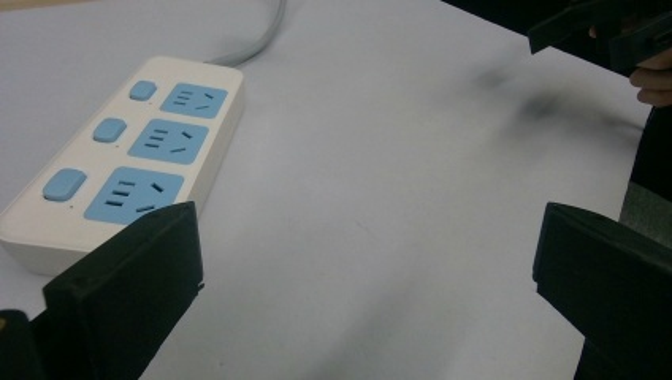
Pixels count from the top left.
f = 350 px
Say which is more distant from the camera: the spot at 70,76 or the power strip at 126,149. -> spot at 70,76
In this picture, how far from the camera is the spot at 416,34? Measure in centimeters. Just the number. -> 43.9
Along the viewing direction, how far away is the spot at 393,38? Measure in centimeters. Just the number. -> 41.6
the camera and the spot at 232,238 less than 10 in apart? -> yes
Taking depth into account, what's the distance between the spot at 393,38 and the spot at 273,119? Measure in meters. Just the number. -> 0.228
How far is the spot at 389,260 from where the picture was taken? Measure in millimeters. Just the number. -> 201
